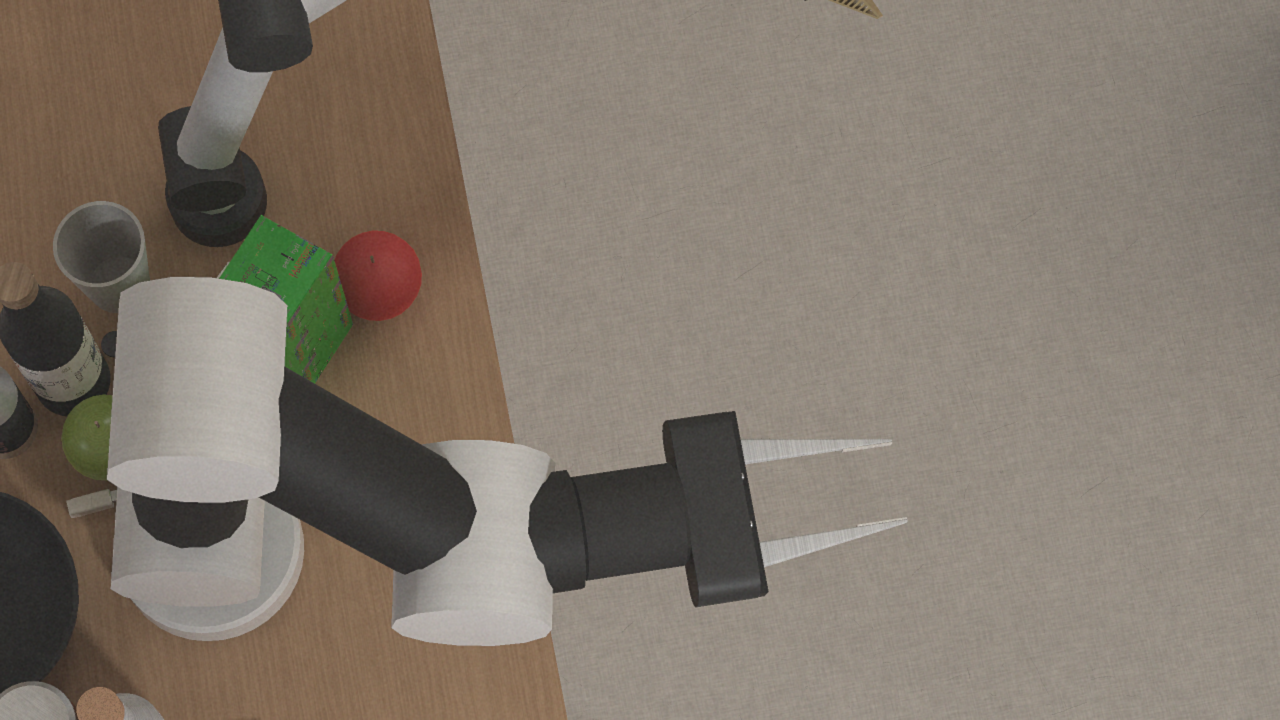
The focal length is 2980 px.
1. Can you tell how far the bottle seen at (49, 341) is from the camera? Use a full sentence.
Along the camera's viewing axis, the bottle seen at (49, 341) is 2.19 m out.
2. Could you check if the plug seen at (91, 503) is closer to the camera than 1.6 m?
No
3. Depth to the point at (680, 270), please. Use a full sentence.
In camera coordinates, the point at (680, 270) has a depth of 3.35 m.
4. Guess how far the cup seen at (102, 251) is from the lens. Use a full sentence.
The distance between the camera and the cup seen at (102, 251) comes out to 2.36 m.
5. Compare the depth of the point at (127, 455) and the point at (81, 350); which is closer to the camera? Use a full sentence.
Measured from the camera, the closer of the point at (127, 455) and the point at (81, 350) is the point at (127, 455).
